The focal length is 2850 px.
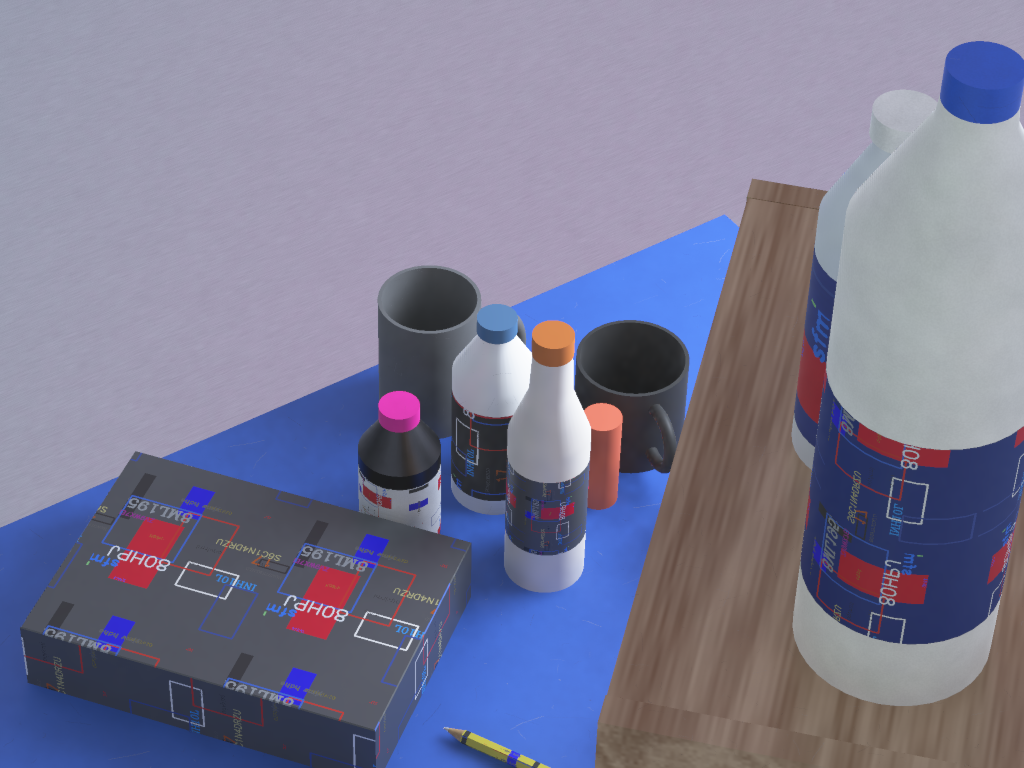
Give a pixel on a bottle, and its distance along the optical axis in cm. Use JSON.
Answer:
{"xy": [547, 470], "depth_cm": 202.7}

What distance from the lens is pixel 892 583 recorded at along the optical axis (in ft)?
3.879

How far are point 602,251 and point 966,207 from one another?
7.748 ft

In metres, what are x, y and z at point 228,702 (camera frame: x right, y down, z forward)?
(-0.196, 0.221, 1.972)

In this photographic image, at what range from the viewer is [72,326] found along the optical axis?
10.844 feet

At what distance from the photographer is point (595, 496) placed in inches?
85.40

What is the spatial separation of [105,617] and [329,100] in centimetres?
170.8

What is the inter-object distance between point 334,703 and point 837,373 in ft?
2.886

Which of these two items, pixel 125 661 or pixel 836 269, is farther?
pixel 125 661

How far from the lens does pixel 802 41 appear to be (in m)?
3.746

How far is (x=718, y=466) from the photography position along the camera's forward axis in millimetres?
1339

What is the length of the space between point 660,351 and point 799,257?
775 mm

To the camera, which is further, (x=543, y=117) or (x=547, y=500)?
(x=543, y=117)

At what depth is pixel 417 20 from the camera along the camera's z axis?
148.09 inches

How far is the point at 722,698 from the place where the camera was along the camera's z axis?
123.4cm

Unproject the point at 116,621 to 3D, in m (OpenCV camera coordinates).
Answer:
(-0.278, 0.167, 2.004)

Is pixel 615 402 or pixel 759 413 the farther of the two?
pixel 615 402

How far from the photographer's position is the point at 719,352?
4.584 feet
